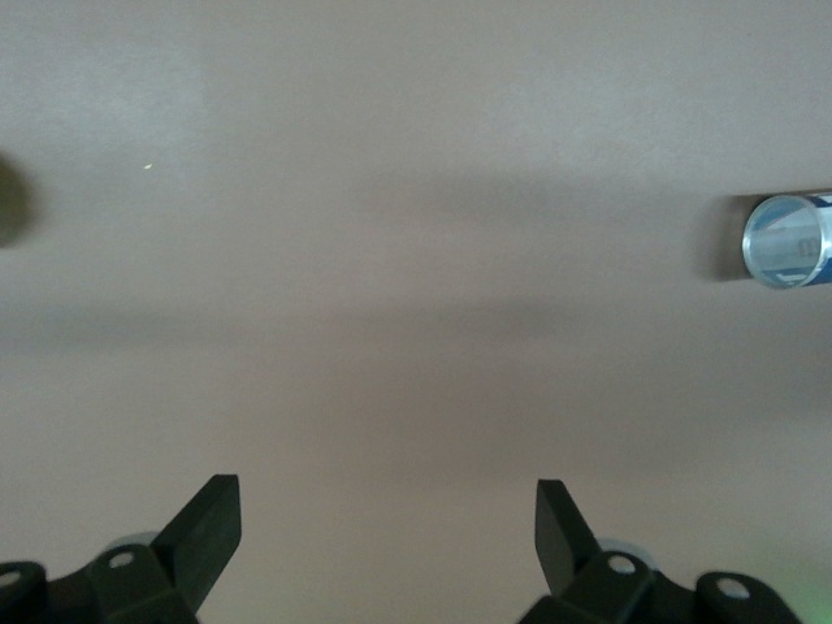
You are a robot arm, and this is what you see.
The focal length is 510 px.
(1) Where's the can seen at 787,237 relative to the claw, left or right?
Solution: Right, as far as I can tell.
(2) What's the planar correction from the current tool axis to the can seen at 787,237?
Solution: Shift 32.6 cm right and 10.8 cm up.
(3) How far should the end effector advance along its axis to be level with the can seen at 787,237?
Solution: Roughly 27.7 cm.
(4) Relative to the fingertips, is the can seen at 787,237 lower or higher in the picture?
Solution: In the picture, the can seen at 787,237 appears higher than the fingertips.
